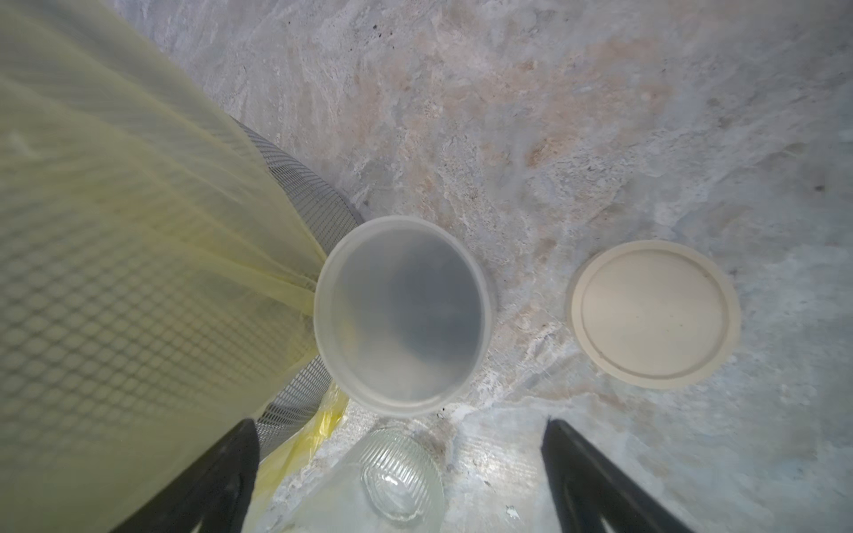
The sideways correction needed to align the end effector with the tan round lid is 14.4 centimeters right.
